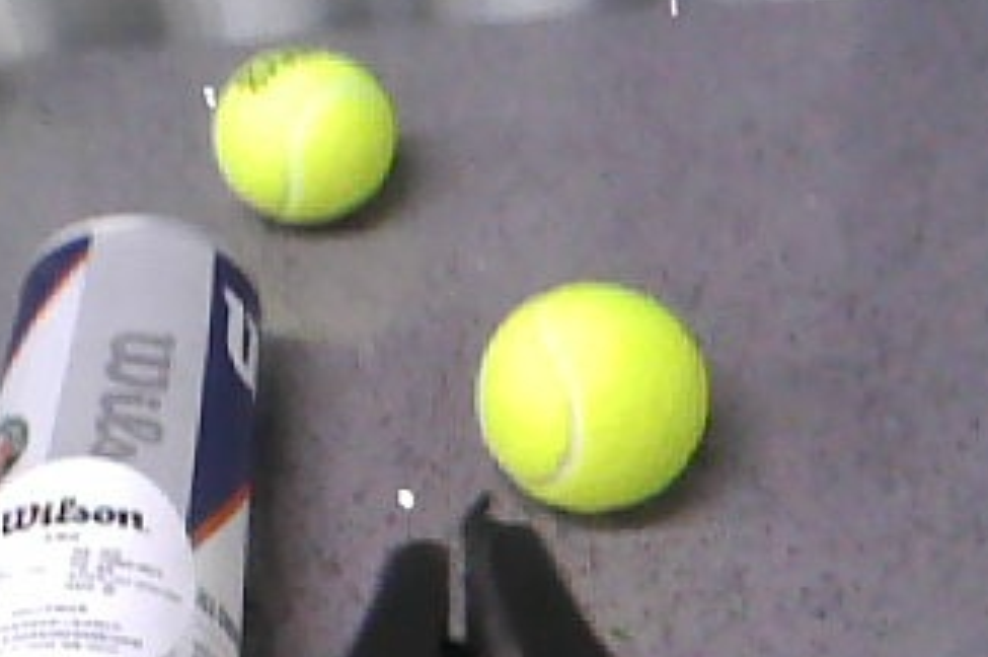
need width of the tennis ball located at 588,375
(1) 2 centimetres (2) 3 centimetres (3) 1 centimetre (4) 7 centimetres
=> 4
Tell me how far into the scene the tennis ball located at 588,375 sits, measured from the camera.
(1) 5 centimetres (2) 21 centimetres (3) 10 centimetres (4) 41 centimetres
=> 4
